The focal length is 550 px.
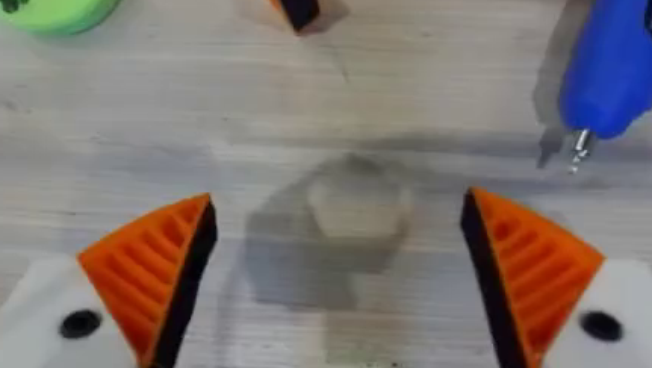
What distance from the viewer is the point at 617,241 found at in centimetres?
31.8

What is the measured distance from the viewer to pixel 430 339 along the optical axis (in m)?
0.33

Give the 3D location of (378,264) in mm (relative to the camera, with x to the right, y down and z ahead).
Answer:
(31, 47, 325)

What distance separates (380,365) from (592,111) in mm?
183

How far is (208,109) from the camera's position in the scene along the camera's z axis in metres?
0.33

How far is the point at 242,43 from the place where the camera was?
1.065 feet

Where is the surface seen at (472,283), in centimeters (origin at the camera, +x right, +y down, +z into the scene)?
(8.5, 5.8, 32.3)

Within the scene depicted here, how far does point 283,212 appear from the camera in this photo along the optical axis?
327mm

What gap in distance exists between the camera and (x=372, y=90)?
322mm

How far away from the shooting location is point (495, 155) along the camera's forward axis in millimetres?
320

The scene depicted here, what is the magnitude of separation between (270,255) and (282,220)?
0.072ft

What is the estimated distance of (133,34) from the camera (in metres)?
0.33

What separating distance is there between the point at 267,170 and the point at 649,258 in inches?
8.90

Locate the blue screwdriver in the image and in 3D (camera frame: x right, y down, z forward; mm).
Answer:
(634, 18), at (152, -81, 272)

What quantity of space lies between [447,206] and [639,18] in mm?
136
